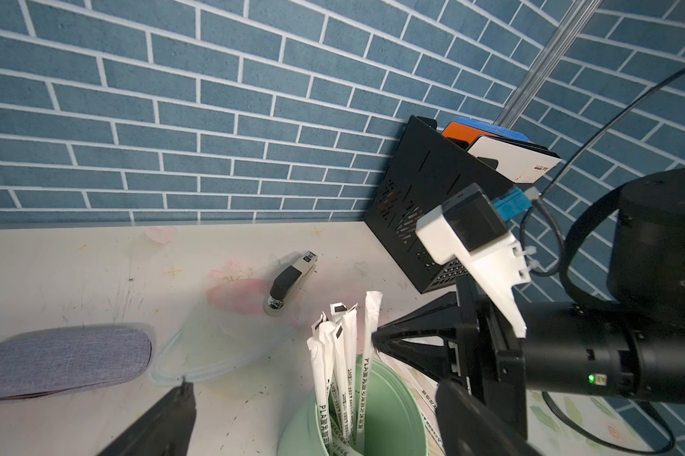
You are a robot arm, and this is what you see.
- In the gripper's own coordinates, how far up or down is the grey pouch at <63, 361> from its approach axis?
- It's 15.6 cm down.
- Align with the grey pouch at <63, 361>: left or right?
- It's left for the grey pouch at <63, 361>.
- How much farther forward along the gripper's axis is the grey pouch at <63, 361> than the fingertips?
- 14.3 cm more.
